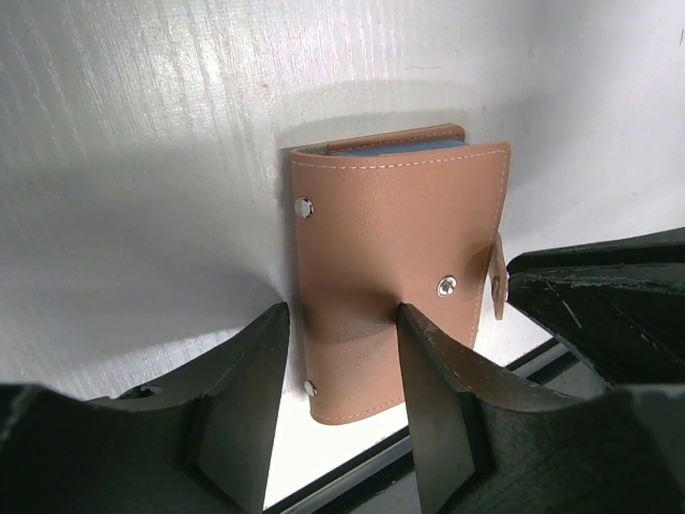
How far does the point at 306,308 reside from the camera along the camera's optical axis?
148mm

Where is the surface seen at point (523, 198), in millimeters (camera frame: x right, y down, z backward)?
(85, -31, -198)

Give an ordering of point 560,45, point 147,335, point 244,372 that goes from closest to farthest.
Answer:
1. point 244,372
2. point 147,335
3. point 560,45

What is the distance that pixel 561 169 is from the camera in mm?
204

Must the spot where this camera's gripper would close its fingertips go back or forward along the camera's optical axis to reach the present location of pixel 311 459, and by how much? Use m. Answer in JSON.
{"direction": "forward", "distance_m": 0.049}

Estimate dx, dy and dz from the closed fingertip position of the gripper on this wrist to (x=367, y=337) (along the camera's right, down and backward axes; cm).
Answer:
(1.0, 1.0, -0.3)

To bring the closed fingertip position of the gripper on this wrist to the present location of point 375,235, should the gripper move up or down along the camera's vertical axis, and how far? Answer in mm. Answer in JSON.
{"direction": "up", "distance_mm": 26}

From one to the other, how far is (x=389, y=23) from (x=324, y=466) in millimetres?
191

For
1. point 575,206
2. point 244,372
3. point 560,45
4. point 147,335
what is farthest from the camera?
point 575,206

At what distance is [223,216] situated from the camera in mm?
127

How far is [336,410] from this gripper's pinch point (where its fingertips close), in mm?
42

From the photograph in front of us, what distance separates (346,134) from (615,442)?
0.391ft

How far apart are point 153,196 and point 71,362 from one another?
2.15 inches

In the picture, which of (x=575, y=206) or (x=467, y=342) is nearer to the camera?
(x=467, y=342)

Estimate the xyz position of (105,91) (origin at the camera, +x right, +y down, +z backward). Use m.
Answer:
(-0.057, -0.041, -0.099)

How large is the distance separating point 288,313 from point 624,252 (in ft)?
0.400

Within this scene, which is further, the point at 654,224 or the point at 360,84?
the point at 654,224

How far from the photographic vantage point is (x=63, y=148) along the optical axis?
9.9cm

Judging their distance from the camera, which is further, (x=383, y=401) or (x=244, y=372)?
(x=383, y=401)

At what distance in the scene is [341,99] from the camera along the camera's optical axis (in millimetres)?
131

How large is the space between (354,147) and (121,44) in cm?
7.1

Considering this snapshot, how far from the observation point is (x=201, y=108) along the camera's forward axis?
11.2cm

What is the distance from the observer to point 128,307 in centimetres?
12.3

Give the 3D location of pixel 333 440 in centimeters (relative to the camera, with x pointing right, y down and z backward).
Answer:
(-0.6, 8.5, -20.0)

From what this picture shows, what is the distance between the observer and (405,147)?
148 millimetres

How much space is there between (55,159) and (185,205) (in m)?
0.032

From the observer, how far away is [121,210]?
0.111 metres
